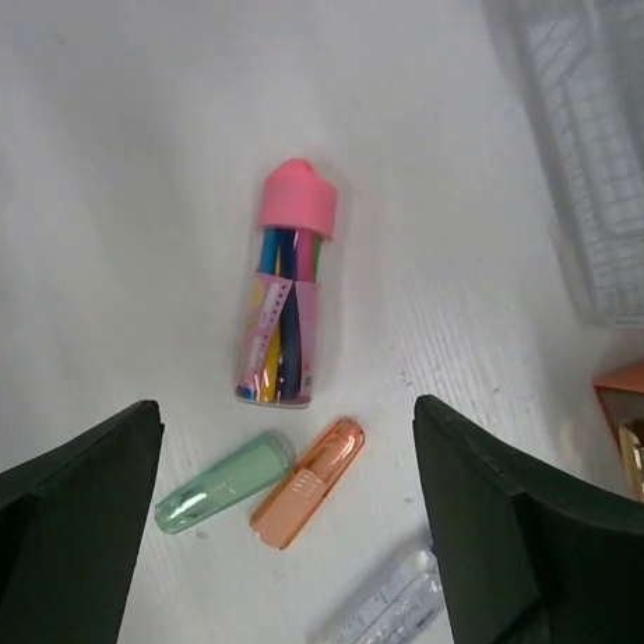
**Question:** Give me the width of the green capsule located at column 224, row 484, please. A rough figure will do. Tell me briefly.
**Answer:** Around 1 inch, I'd say.

**Question:** how long is the green capsule located at column 224, row 484
A rough figure will do. Tell me briefly.
**Answer:** It comes to about 3 inches.

**Question:** Give me the depth of the tube located at column 281, row 287. A rough figure will do. Tell me briefly.
**Answer:** It's about 11 inches away.

**Question:** Estimate the camera's range to the green capsule located at column 224, row 484. A rough figure will do. Tell me briefly.
**Answer:** Somewhere near 12 inches.

